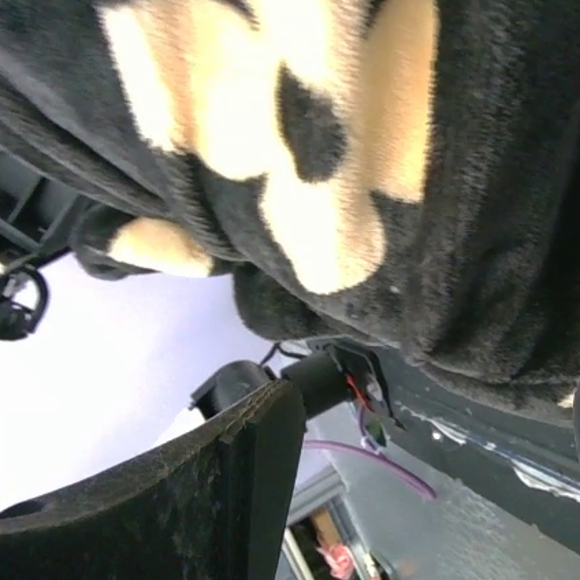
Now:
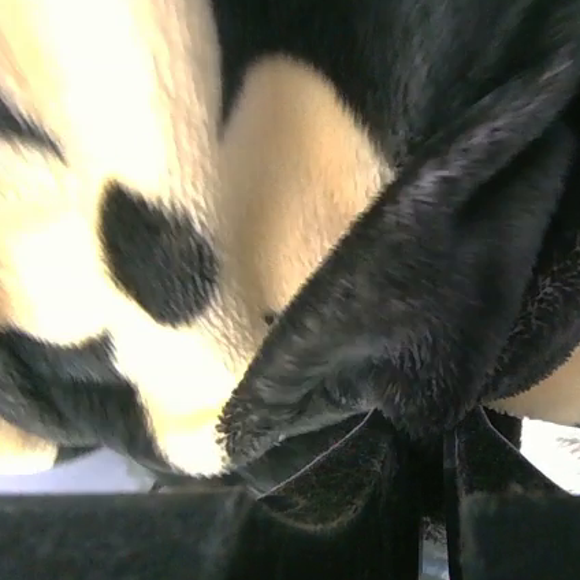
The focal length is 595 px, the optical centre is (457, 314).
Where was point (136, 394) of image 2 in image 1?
[270, 231]
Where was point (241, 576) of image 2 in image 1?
on the gripper
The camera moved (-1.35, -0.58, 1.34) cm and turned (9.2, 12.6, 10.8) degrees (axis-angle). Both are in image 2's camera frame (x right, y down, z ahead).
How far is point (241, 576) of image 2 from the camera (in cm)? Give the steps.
In image 1: it moves with the camera, so can't triangulate
Estimated depth ≈ 3.2 cm
